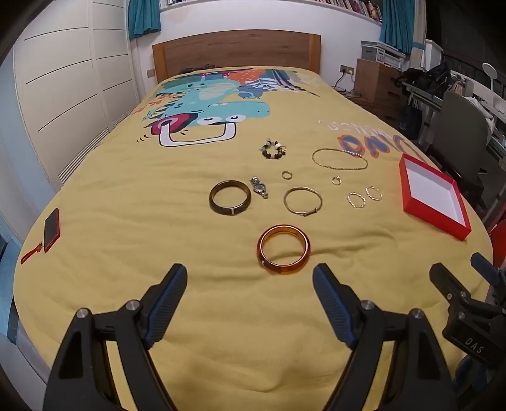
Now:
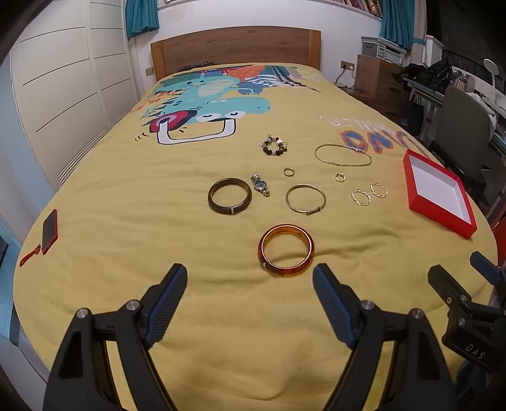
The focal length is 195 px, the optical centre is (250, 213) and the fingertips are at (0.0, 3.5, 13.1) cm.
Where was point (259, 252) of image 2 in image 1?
[258, 251]
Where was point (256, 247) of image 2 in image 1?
[255, 245]
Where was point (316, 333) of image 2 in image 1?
[313, 328]
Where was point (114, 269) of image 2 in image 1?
[116, 266]
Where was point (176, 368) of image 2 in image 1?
[177, 361]
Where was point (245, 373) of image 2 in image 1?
[244, 366]
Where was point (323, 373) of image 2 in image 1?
[320, 366]
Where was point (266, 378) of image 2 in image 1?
[265, 371]
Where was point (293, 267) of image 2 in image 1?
[290, 265]
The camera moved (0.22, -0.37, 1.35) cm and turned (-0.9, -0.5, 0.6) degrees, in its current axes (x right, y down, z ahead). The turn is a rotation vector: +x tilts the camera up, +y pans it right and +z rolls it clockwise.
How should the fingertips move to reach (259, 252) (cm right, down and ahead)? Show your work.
Same point in image 1: (258, 251)
Lens distortion: small
Without the rotation = (258, 251) rotated by (0.9, 0.5, -0.6) degrees = (260, 248)
Disparity in y = 248 - 252 = -4 px, too small to triangulate
Depth by eye ≈ 25.6 cm
Right of the camera ≈ 1.2 cm
Down from the camera ≈ 5.3 cm
From the fingertips = (right, down, depth) - fingertips = (1.2, 5.3, 25.6) - (0.0, 3.5, 13.1) = (1.2, 1.8, 12.5) cm
If I closed now, would that point be between the fingertips? no
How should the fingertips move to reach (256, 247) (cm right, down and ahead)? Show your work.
Same point in image 1: (255, 245)
Lens distortion: small
Without the rotation = (255, 245) rotated by (0.9, 0.5, -0.6) degrees = (257, 242)
Disparity in y = 242 - 247 = -5 px, too small to triangulate
Depth by eye ≈ 26.5 cm
Right of the camera = (x - centre x) × depth / focal length = (256 - 250) × 26.5 / 195 = 0.8 cm
Down from the camera = (y - centre y) × depth / focal length = (247 - 213) × 26.5 / 195 = 4.6 cm
From the fingertips = (right, down, depth) - fingertips = (0.8, 4.6, 26.5) - (0.0, 3.5, 13.1) = (0.8, 1.1, 13.4) cm
If I closed now, would that point be between the fingertips? no
